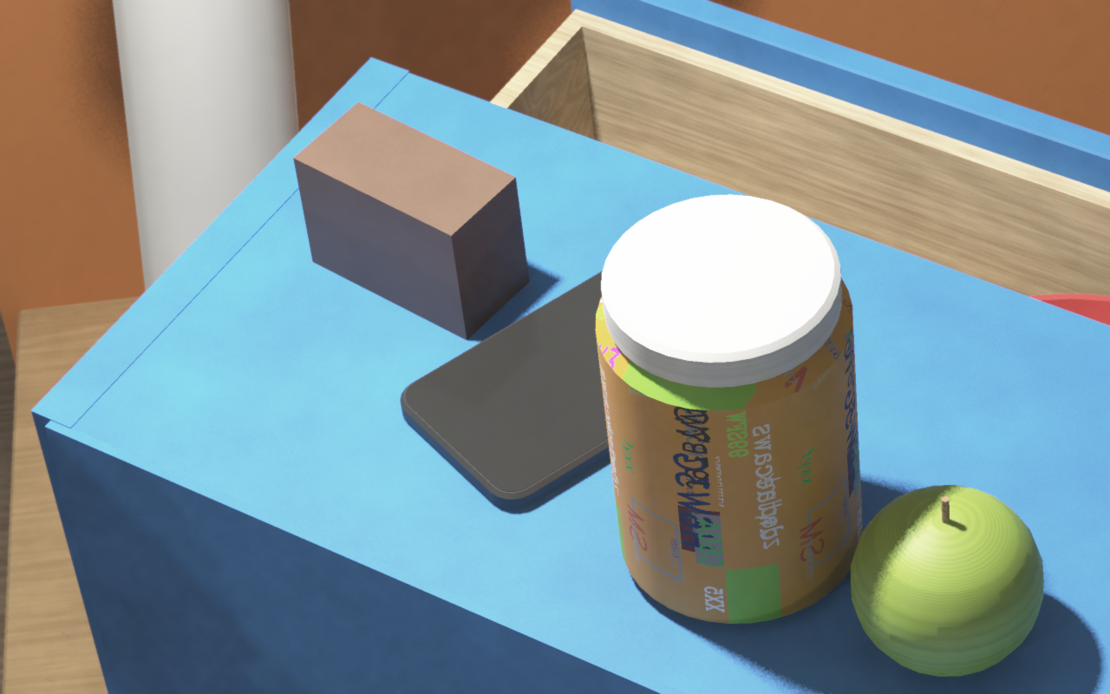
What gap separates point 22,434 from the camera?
2161mm

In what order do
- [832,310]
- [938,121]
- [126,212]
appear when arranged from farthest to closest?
[126,212], [938,121], [832,310]

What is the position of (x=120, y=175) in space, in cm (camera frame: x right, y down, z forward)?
(-25.4, -10.0, 216.6)

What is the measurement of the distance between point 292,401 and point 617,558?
14.2 cm

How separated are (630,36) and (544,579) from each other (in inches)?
12.84

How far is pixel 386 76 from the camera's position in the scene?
1.435 meters

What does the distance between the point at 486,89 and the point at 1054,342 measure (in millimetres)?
877

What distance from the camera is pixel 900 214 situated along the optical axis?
1.471 meters

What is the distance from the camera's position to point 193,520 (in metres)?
1.302

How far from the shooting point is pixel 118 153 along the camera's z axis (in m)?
2.154

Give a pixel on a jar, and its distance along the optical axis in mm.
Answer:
(731, 408), 1144 mm

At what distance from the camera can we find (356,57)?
211.6cm

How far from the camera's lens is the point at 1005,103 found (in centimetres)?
142.3

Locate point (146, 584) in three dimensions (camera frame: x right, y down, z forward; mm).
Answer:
(-149, 87, 1352)

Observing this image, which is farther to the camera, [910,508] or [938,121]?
[938,121]

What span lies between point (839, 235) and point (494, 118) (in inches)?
5.85

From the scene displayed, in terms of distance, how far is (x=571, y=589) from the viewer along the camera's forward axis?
4.071 ft

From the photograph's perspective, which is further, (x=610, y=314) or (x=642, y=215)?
(x=642, y=215)
